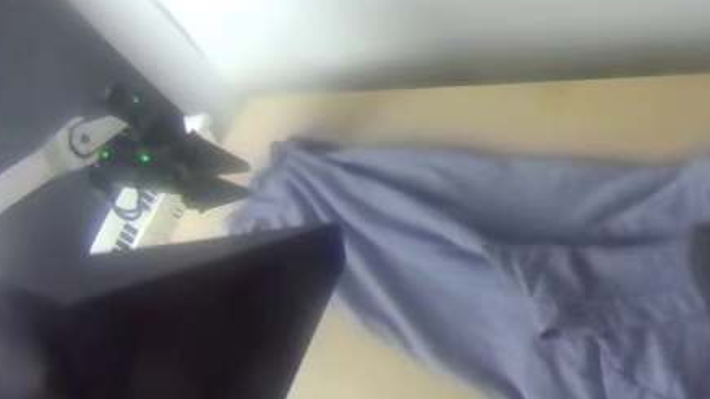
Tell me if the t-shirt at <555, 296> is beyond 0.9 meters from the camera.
No

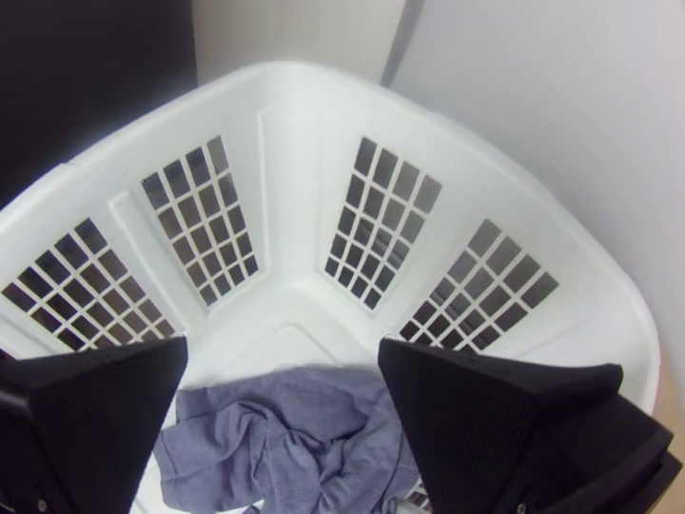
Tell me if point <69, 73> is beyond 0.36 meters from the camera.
Yes

